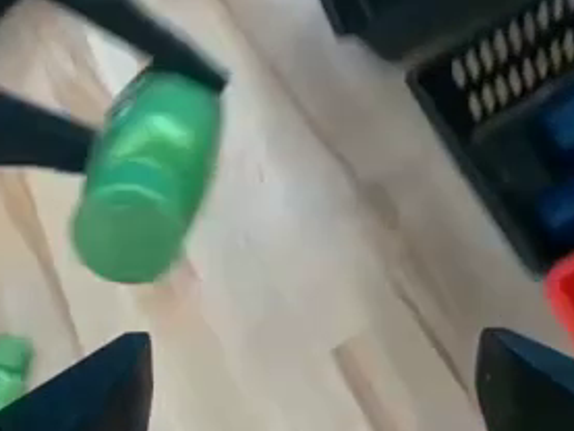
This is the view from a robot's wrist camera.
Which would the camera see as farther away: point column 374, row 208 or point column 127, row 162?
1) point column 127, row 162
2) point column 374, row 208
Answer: 2
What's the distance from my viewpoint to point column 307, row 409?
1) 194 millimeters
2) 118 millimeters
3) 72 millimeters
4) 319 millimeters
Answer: 4
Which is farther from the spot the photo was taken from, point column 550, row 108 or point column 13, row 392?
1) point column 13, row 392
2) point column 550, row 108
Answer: 1
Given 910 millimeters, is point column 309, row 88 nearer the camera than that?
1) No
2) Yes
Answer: 2
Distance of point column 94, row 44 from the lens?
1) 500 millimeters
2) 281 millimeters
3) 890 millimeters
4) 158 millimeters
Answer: 1
